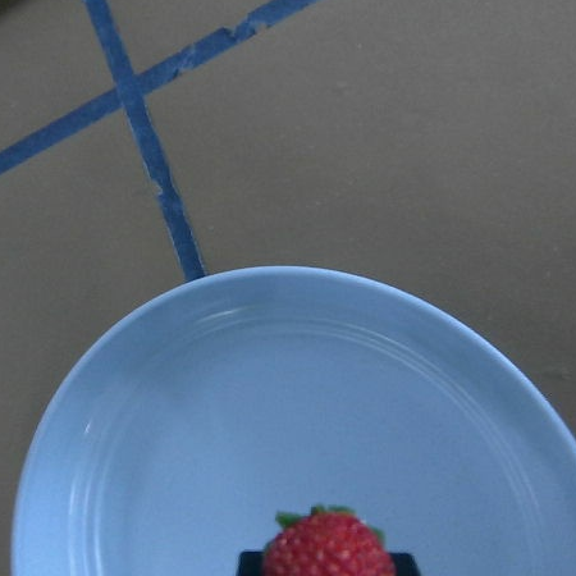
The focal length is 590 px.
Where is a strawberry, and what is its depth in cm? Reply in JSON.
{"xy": [328, 543], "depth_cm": 13.5}
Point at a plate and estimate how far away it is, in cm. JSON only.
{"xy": [259, 391], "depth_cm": 21.4}
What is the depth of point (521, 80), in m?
0.20
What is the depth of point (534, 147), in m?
0.20
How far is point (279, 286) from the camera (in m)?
0.20
